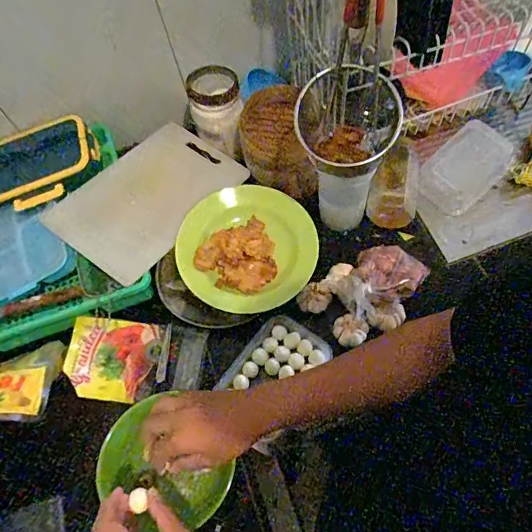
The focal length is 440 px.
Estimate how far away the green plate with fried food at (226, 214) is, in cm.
70.3
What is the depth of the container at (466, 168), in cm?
81.3
